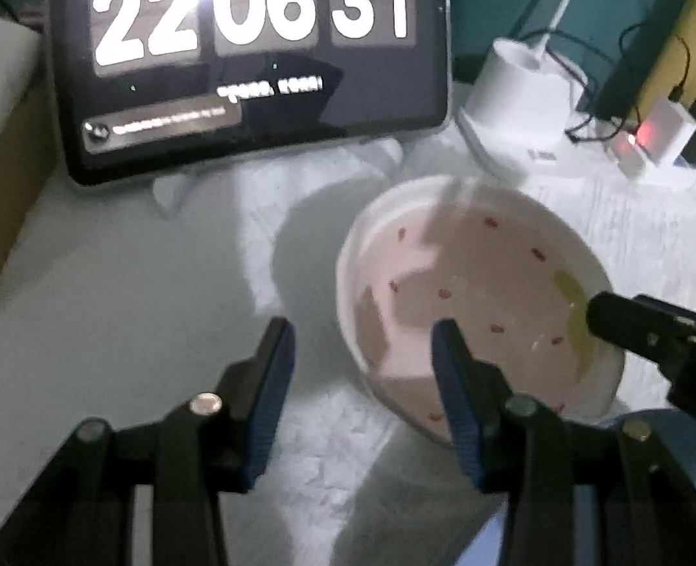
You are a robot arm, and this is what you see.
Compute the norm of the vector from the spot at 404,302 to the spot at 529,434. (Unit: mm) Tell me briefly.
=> About 120 millimeters apart.
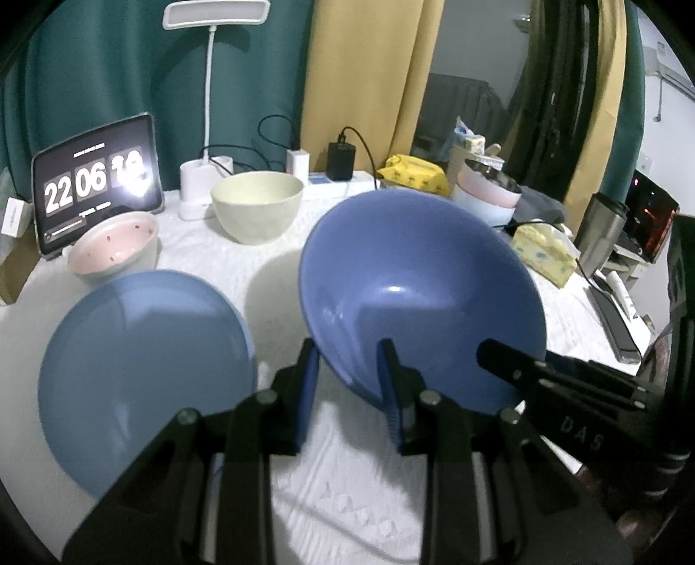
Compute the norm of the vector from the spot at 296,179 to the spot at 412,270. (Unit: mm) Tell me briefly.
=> About 213 millimeters apart.
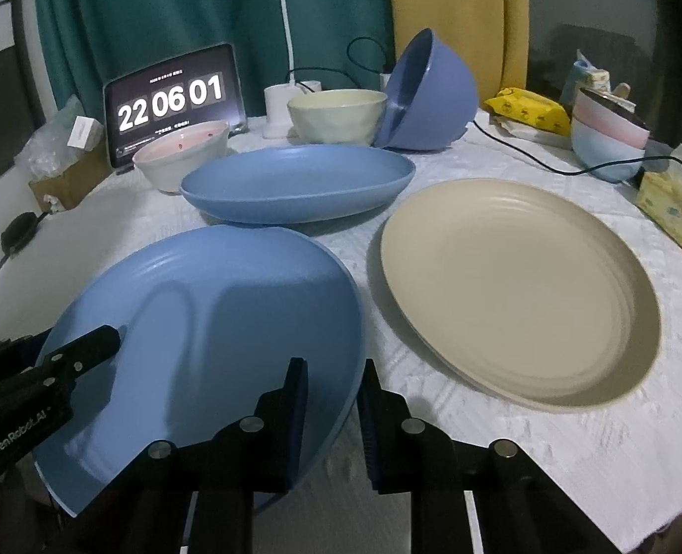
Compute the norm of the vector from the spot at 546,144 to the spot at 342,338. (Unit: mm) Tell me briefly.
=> About 461 millimeters apart.
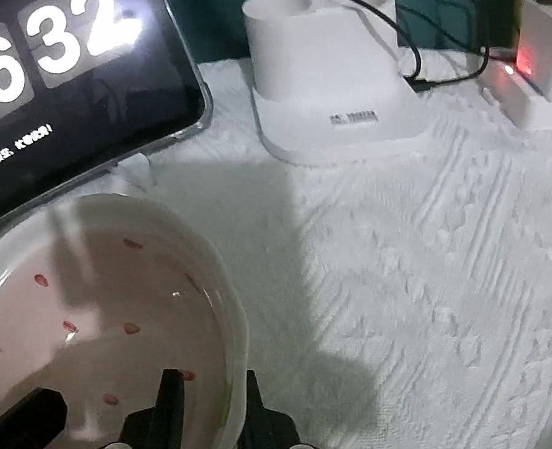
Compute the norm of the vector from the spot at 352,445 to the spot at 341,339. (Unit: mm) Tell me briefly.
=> About 42 millimeters apart.
